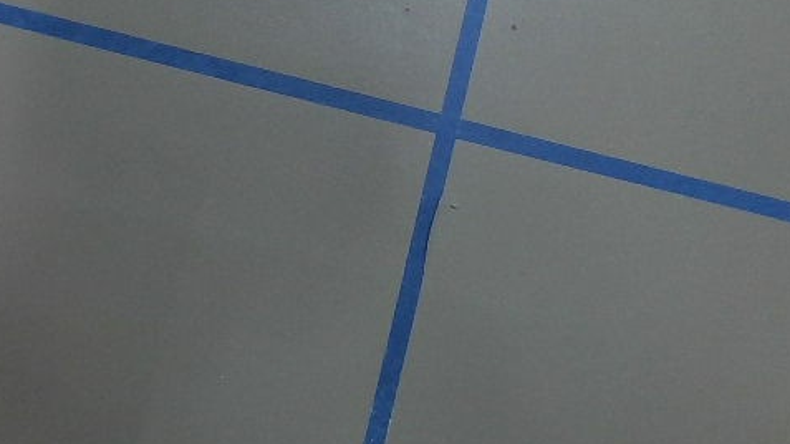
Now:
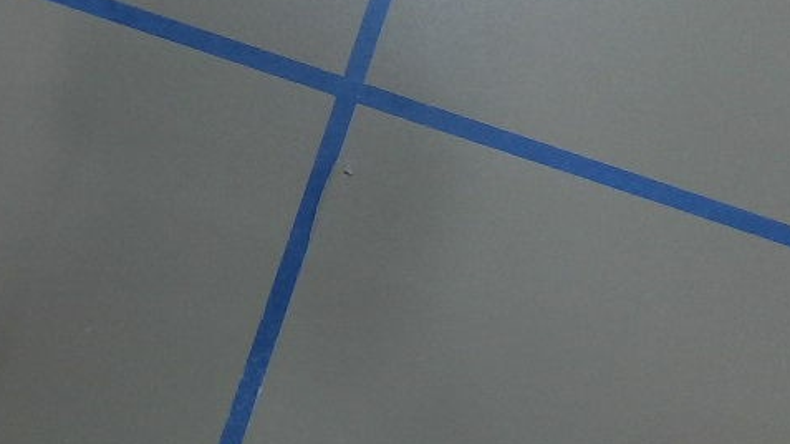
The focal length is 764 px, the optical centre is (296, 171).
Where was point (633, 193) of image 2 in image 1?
[724, 203]
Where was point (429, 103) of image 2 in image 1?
[525, 133]
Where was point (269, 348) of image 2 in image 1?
[394, 381]
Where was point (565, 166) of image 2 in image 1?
[658, 183]
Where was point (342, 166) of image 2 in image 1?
[447, 200]
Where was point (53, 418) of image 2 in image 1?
out of view
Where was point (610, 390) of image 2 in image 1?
[718, 393]
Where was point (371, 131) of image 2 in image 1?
[472, 165]
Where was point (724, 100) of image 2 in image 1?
out of view
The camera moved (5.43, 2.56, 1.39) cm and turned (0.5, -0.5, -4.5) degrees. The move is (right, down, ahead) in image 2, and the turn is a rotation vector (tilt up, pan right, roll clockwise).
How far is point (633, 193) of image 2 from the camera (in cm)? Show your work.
Same point in image 1: (724, 203)
Lens distortion: small
Without the rotation = (724, 203) rotated by (-0.5, 0.5, 4.5) degrees = (729, 244)
Parallax in x = 729 - 633 = 96 px
Pixels from centre = 729 - 296 = 433 px
Depth = (focal length * move right - pixels from centre * move ahead) / parallax = (764 * 5.43 - 433 * 1.39) / 96 = (4148.52 - 601.87) / 96 = 3546.65 / 96 = 36.9 cm
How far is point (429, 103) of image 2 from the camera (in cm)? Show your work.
Same point in image 1: (525, 133)
Lens distortion: small
Without the rotation = (525, 133) rotated by (-0.5, 0.5, 4.5) degrees = (534, 158)
Parallax in x = 534 - 429 = 105 px
Pixels from centre = 534 - 296 = 238 px
Depth = (focal length * move right - pixels from centre * move ahead) / parallax = (764 * 5.43 - 238 * 1.39) / 105 = (4148.52 - 330.82) / 105 = 3817.7 / 105 = 36.4 cm
